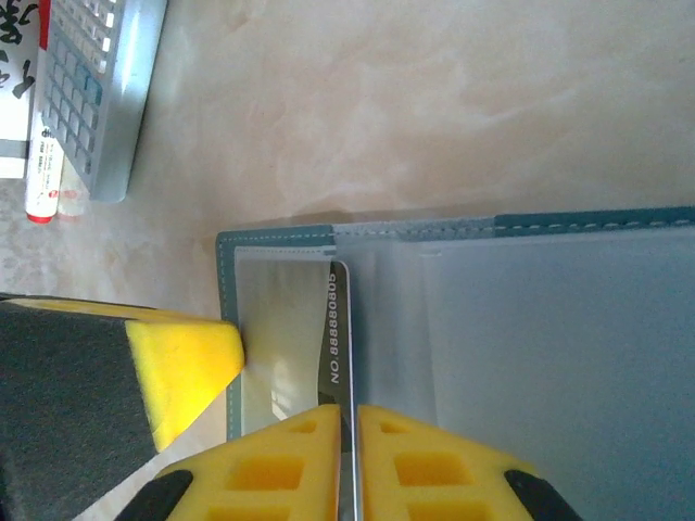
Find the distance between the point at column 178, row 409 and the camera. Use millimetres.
111 mm.

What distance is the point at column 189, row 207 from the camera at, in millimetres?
164 mm.

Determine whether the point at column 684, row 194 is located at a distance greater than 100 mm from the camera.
No.

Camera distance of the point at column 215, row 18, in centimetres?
14 cm.

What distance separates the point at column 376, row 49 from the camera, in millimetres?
101 mm.

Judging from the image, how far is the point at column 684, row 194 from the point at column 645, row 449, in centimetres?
4 cm.

